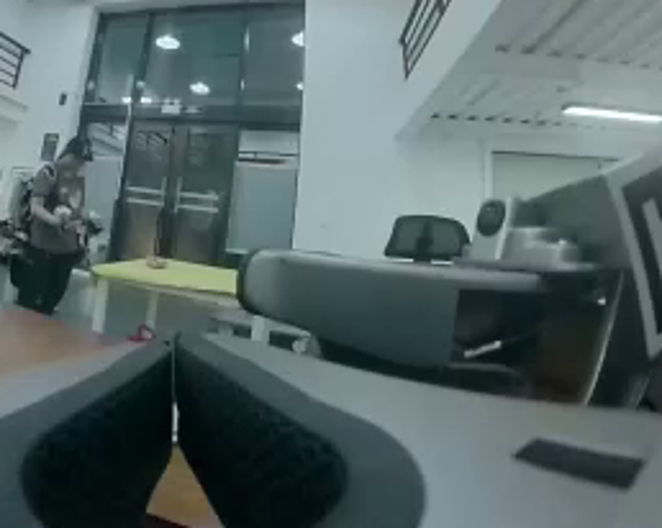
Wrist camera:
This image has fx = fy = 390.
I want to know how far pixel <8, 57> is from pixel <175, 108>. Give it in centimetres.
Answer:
272.9
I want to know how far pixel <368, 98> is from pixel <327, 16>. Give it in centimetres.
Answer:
120.9
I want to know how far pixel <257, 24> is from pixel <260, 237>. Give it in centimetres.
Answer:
287.8
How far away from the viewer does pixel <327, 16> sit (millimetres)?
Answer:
4374
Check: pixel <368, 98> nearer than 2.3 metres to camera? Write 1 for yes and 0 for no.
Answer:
0
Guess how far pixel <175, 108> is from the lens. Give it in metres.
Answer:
4.498
